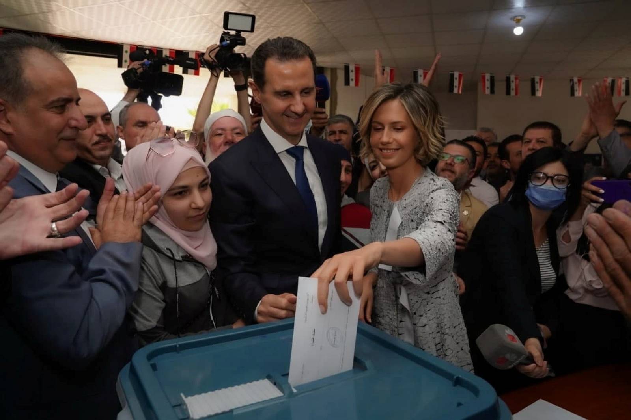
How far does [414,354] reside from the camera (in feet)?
2.83

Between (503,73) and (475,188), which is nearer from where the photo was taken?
(475,188)

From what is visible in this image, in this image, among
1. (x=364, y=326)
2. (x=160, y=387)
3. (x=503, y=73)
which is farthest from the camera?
(x=503, y=73)

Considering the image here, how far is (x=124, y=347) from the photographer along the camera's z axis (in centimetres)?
116

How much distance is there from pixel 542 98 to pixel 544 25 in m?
4.88

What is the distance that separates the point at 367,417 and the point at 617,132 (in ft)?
8.74

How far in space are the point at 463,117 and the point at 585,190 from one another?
34.3 ft

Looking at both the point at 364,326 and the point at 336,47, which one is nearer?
the point at 364,326

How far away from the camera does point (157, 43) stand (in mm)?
6969

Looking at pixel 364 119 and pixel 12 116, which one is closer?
pixel 12 116

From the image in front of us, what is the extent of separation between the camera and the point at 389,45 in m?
7.10

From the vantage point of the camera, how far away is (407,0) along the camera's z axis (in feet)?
17.0

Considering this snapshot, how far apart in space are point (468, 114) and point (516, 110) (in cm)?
138

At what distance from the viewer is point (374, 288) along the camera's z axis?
1.52 metres

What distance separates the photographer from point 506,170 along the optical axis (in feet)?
14.5

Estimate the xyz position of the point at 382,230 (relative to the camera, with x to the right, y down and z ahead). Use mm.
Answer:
(232, 72, 1504)

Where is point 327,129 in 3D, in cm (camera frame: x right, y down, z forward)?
(10, -65, 347)

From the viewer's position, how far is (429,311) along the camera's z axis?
1.39 metres

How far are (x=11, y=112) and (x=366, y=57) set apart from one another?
7.47 metres

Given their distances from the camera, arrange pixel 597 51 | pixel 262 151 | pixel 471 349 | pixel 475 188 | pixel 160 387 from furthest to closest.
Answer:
1. pixel 597 51
2. pixel 475 188
3. pixel 471 349
4. pixel 262 151
5. pixel 160 387

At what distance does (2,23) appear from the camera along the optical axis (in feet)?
19.5

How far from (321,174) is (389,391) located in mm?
960

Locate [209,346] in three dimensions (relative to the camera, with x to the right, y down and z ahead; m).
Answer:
(-0.22, 0.29, 0.92)
